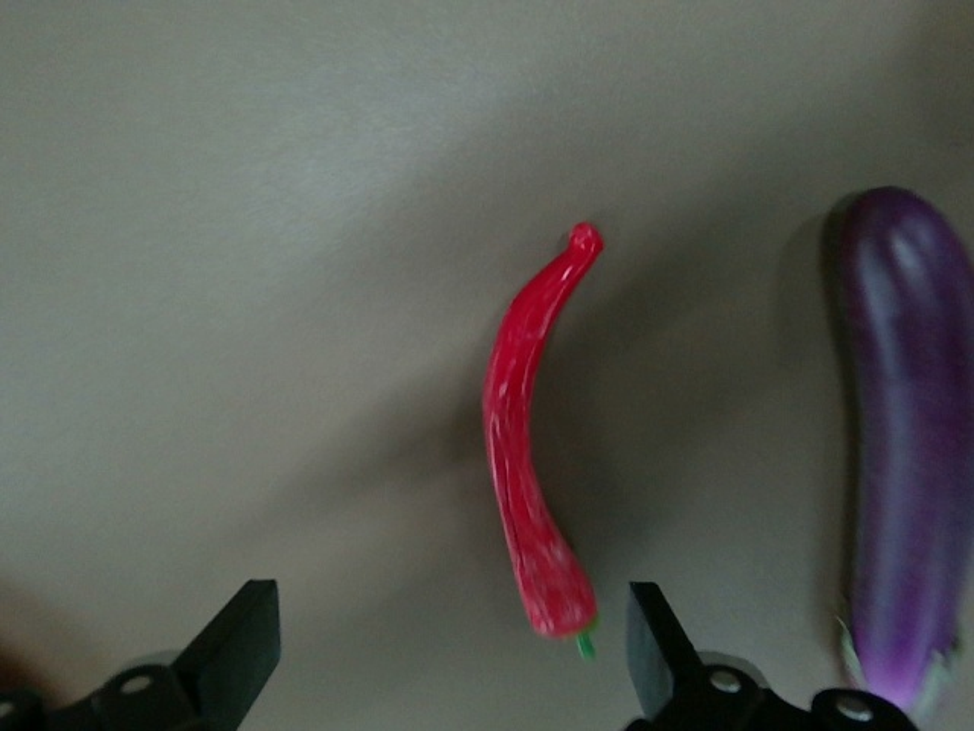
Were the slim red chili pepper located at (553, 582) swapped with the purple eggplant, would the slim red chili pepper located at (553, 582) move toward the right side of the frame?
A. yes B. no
A
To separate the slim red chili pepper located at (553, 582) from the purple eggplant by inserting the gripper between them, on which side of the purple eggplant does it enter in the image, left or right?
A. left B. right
A
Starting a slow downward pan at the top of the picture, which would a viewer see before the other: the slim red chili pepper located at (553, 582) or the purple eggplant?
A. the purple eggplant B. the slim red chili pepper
A
